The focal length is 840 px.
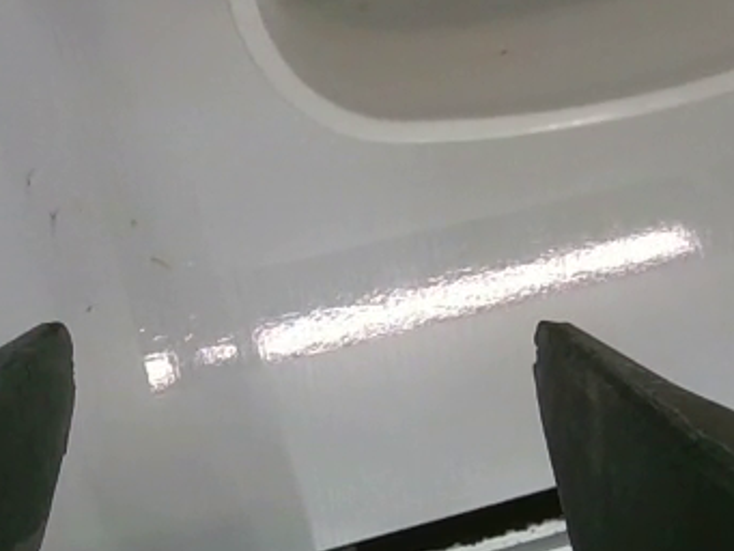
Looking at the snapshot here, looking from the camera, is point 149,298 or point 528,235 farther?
point 528,235

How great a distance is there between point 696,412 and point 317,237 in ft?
0.931

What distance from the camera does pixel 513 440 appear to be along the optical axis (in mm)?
442

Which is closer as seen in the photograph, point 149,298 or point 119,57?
point 119,57

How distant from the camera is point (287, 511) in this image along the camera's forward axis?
0.427 meters

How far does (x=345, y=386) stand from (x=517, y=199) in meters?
0.121

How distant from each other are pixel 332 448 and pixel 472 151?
16.1 cm

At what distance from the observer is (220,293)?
377 millimetres

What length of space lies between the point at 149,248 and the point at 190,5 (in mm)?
105

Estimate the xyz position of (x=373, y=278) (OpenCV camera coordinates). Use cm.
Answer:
(0.2, 0.1, 39.2)

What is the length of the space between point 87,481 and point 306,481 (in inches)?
4.20

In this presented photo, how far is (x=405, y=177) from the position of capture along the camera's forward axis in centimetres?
37.7

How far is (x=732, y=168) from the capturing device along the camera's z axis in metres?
0.415

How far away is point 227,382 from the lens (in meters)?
0.394

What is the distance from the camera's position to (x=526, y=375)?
1.411 feet

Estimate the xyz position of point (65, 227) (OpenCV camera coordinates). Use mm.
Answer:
(-129, -21, 350)

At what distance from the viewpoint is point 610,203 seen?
406mm

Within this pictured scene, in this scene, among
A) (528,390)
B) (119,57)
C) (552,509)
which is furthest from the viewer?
(552,509)

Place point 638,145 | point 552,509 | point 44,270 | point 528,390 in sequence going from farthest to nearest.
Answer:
point 552,509 > point 528,390 > point 638,145 > point 44,270

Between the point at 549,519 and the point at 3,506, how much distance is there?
398 millimetres

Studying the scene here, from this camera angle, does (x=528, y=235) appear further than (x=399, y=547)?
No

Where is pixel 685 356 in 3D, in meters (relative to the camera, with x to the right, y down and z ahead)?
(0.165, 0.042, 0.449)

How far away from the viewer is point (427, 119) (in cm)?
28.9
